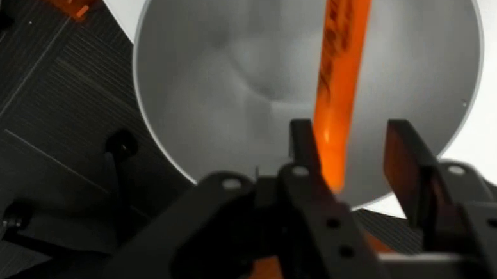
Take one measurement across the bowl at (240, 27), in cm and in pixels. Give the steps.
Actual size: about 16.7 cm
Opposite edges: (140, 17), (482, 72)
Apparent size = sqrt((482 - 140)^2 + (72 - 17)^2) = 346 px
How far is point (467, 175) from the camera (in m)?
0.125
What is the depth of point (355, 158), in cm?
28.6
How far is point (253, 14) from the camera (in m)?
0.280
